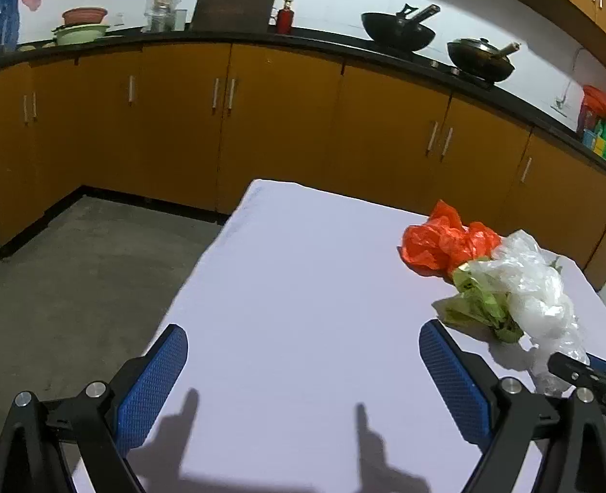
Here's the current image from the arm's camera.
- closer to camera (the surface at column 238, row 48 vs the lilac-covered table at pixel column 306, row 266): the lilac-covered table at pixel column 306, row 266
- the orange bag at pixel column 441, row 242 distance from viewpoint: 28.7 centimetres
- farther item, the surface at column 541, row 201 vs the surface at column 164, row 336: the surface at column 541, row 201
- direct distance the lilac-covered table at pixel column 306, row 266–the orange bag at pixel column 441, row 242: 14.4 centimetres
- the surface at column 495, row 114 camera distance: 83.4 centimetres
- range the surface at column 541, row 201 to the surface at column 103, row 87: 193.7 centimetres
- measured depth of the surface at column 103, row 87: 90.9 centimetres
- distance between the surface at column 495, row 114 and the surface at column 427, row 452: 110.6 centimetres
